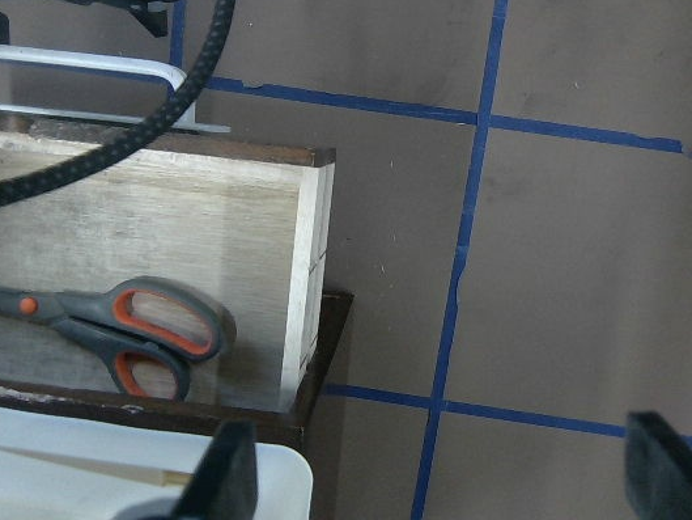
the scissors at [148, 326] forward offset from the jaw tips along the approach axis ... 20.4 centimetres.
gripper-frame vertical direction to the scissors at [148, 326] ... Down.
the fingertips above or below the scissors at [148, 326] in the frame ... Below.
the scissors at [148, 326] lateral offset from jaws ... 16.1 centimetres left.
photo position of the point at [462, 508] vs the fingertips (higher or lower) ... Lower.
